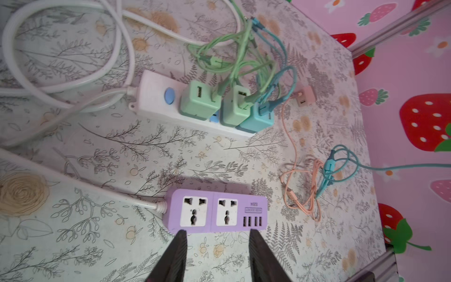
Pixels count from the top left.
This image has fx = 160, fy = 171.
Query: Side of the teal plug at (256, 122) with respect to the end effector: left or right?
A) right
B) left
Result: A)
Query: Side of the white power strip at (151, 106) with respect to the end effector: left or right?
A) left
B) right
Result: A)
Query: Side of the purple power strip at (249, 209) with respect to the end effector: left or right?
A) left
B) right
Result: B)
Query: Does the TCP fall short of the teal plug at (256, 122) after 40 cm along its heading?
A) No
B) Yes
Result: A)
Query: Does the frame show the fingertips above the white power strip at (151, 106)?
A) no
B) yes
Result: A)
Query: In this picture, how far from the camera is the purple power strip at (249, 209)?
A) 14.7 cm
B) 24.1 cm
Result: B)
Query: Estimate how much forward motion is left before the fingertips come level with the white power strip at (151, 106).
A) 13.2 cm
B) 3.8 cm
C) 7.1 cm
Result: A)
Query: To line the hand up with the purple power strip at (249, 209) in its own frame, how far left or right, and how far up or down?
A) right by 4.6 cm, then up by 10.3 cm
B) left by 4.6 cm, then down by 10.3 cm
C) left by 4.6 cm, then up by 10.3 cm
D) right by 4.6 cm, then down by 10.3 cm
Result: D)
